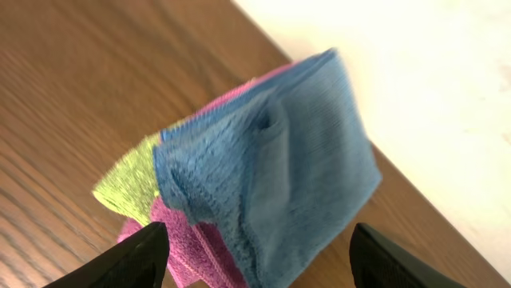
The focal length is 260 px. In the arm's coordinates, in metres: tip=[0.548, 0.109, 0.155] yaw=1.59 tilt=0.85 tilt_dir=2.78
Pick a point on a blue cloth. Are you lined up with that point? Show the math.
Blue cloth: at (274, 193)
Going straight down, the gripper lands at: (212, 233)
Offset right in the picture ~ 0.036 m
Offset up in the picture ~ 0.025 m
Picture right, in the arm's axes = (cos(yaw), sin(yaw)) = (cos(1.59), sin(1.59)) = (-0.019, 1.000)
Picture up, in the arm's axes = (-sin(yaw), cos(yaw)) = (-1.000, -0.019)
Move = offset right * picture right + offset up * picture up = 0.036 * (-0.019, 1.000) + 0.025 * (-1.000, -0.019) = (-0.026, 0.036) m
Target = tip + move = (0.548, 0.109) + (-0.026, 0.036) = (0.522, 0.145) m
Distance to move = sqrt((-0.026)**2 + 0.036**2) = 0.044 m
Lined up (within 0.02 m)? 0.044 >= 0.02, so no
